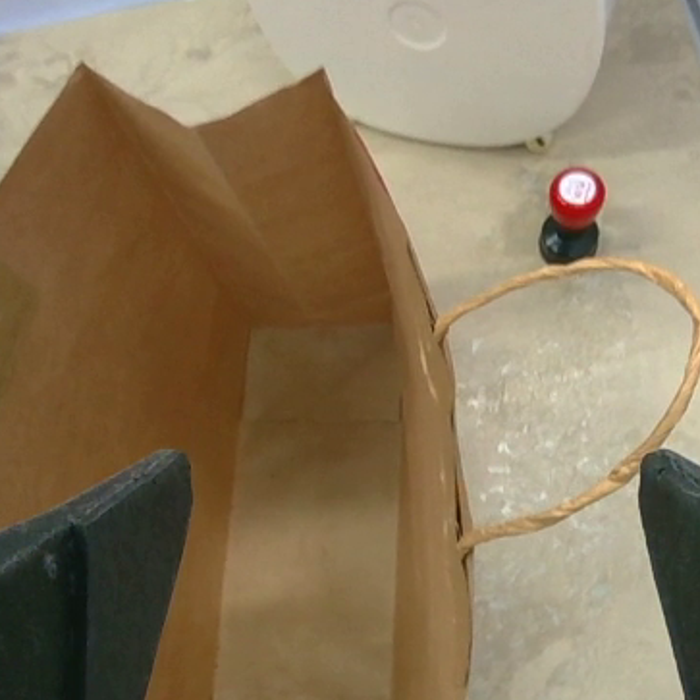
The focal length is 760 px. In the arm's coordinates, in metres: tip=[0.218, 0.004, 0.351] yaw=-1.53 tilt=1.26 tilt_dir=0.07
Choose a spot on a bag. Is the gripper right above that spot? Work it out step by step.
Bag: at (207, 294)
Going straight down, the gripper lands at: (480, 610)
Error right in the image ≈ -0.152 m
Error up in the image ≈ 0.176 m
Image right, in the arm's axes = (cos(yaw), sin(yaw)) = (cos(-1.53), sin(-1.53)) = (0.041, -0.999)
Image up, in the arm's axes = (-sin(yaw), cos(yaw)) = (0.999, 0.041)
Move = error right · image right + error up · image up = -0.152 · (0.041, -0.999) + 0.176 · (0.999, 0.041) = (0.170, 0.159) m
Goal = tip + move = (0.218, 0.004) + (0.170, 0.159) = (0.388, 0.163) m
Distance to move = √(0.170² + 0.159²) = 0.233 m
Lined up (within 0.02 m)? 0.233 ≥ 0.02, so no
